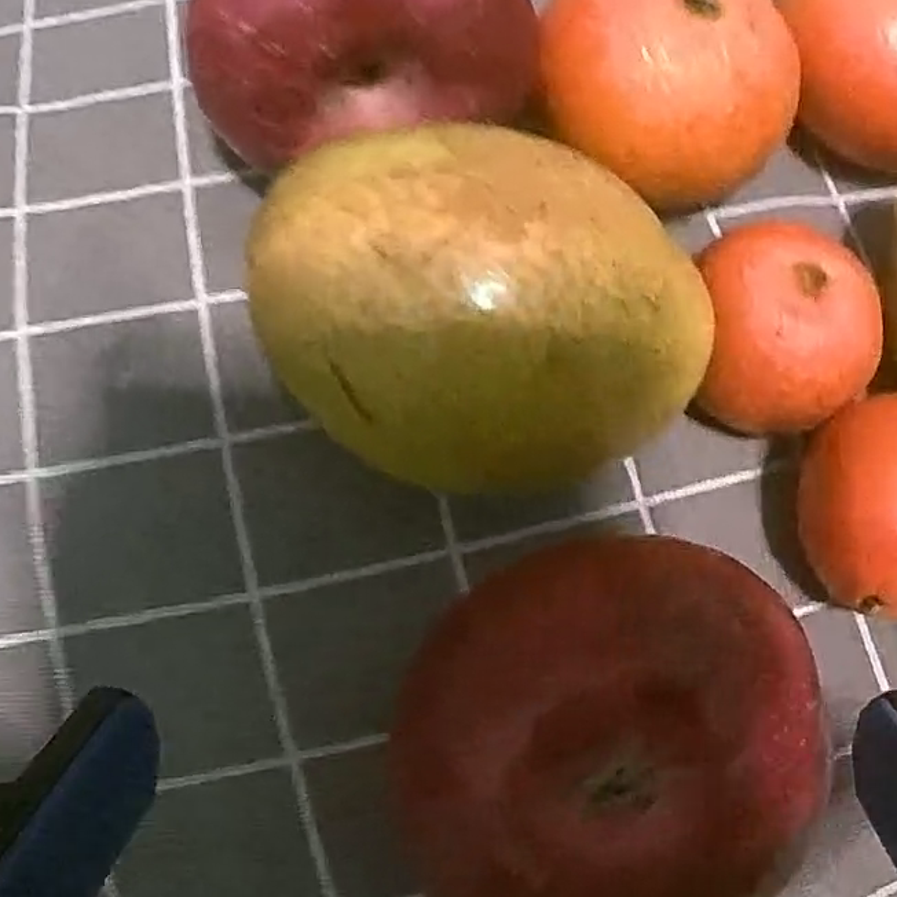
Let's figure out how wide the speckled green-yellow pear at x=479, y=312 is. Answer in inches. Maybe 3.0 inches.
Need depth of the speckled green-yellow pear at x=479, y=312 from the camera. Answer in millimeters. That's 114 millimeters.
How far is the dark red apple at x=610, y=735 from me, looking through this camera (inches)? 4.0 inches, roughly.
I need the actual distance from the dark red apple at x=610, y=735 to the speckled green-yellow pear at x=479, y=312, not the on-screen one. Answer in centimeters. It's about 5.9 centimeters.
